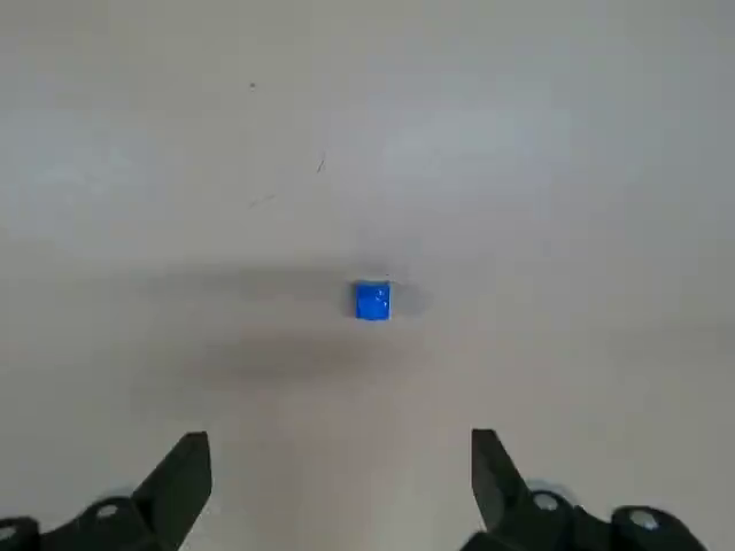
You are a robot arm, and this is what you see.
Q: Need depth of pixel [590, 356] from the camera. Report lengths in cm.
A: Pixel [590, 356] sits about 45.2 cm away.
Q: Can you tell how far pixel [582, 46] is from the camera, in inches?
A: Approximately 16.1 in.
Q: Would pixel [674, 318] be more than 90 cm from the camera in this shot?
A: No
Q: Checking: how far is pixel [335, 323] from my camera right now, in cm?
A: I'd estimate 45.1 cm.
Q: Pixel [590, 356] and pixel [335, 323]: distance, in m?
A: Just about 0.262 m.
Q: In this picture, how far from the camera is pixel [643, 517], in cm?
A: Depth: 8.9 cm.
